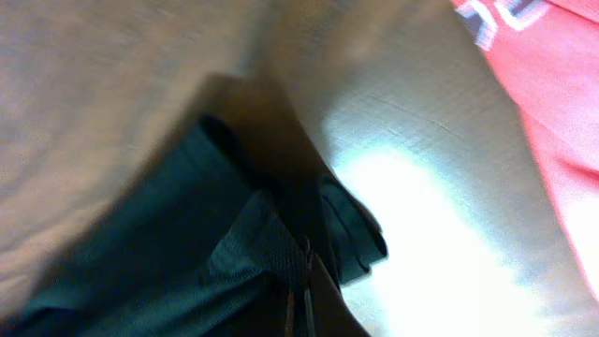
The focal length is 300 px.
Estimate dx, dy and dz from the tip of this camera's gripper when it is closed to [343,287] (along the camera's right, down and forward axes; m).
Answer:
(0.032, 0.047, 0.111)

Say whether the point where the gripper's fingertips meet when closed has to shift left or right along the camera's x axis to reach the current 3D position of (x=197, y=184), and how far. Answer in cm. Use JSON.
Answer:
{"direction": "left", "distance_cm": 5.4}

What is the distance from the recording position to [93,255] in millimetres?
199

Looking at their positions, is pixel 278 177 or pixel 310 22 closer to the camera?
pixel 310 22

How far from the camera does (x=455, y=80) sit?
131 mm

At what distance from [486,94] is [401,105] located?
1.45 inches

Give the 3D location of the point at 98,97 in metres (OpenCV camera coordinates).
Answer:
(-0.095, -0.033, 0.144)

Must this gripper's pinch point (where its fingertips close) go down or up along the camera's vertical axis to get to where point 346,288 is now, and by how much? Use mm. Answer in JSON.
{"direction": "down", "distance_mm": 48}

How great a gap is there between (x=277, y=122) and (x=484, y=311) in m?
0.20

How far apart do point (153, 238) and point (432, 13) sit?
19.0 cm

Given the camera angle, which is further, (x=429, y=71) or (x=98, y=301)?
(x=98, y=301)

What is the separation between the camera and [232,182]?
0.529 ft

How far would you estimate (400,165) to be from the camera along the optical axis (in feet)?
0.51

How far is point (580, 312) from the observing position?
0.20 m

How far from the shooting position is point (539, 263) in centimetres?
18.4

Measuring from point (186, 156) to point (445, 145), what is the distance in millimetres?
129

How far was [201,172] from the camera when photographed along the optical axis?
0.16 meters

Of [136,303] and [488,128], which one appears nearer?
[488,128]

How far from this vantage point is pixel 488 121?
0.14 m

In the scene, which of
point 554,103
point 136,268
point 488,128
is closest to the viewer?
point 554,103

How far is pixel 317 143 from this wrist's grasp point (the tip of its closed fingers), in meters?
0.07

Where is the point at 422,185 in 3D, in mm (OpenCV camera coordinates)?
(66, 10, 160)

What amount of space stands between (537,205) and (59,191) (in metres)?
0.27

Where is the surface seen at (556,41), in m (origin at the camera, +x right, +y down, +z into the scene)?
(0.092, -0.045, 0.107)

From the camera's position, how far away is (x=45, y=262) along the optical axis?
0.682 ft

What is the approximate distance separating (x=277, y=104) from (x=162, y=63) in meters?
0.05

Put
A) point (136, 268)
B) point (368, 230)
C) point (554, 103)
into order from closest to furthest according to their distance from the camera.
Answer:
point (554, 103) < point (368, 230) < point (136, 268)
